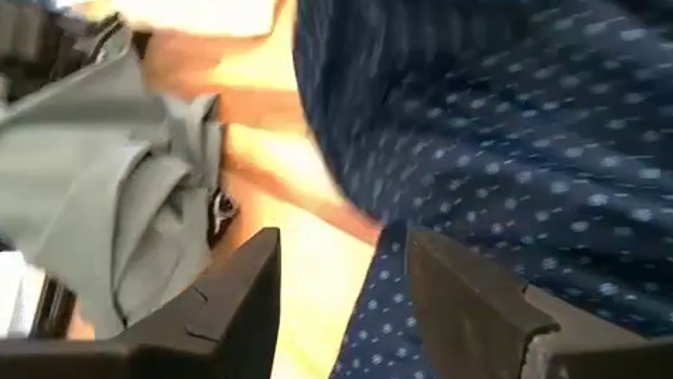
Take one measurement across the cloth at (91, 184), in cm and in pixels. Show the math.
Physical size: about 17.9 cm
Opposite edges: (25, 257), (170, 98)
Size in the image = sqrt((170 - 25)^2 + (257 - 98)^2) = 215 px
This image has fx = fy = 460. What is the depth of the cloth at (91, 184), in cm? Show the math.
Depth = focal length * physical size / size in the image = 460 * 17.9 / 215 = 38.3 cm
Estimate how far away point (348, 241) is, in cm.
30.8
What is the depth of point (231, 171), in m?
0.411
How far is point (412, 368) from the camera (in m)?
0.254
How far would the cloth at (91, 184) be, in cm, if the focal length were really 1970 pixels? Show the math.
Depth = focal length * physical size / size in the image = 1970 * 17.9 / 215 = 164.0 cm
